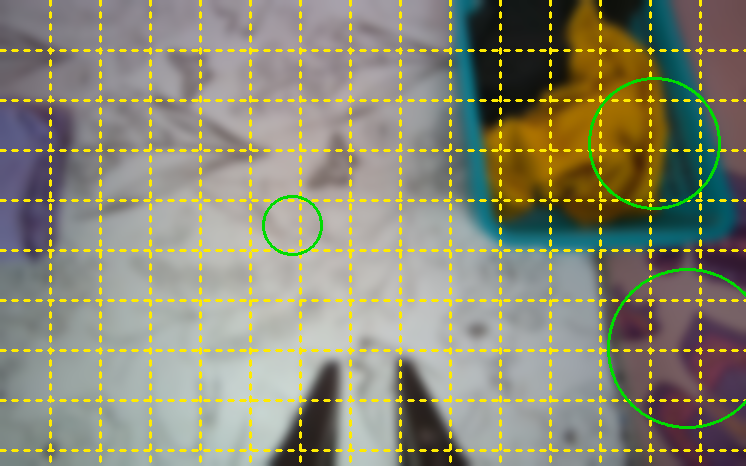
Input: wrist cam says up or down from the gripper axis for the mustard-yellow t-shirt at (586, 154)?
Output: Nudge it up.
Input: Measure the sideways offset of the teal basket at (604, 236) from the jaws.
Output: 23 cm right to line up with the teal basket at (604, 236).
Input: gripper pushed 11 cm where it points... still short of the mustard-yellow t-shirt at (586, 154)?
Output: Yep.
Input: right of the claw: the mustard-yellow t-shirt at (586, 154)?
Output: Yep.
